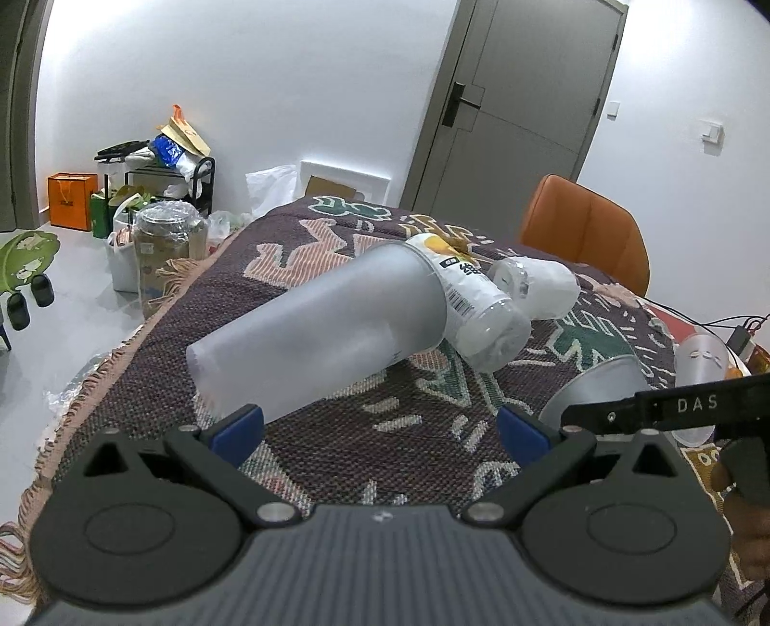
What width must the gripper clear to close on the tall cup at pixel 378,309?
Options: 4.4 inches | 1.5 inches | 2.5 inches
=> 2.5 inches
How far back from the lens is the labelled plastic bottle at pixel 487,329?
Options: 37.4 inches | 5.1 inches | 10.0 inches | 19.3 inches
=> 10.0 inches
How far does the camera sit from the tall cup at pixel 378,309?
Options: 5.7 inches | 8.1 inches
=> 8.1 inches
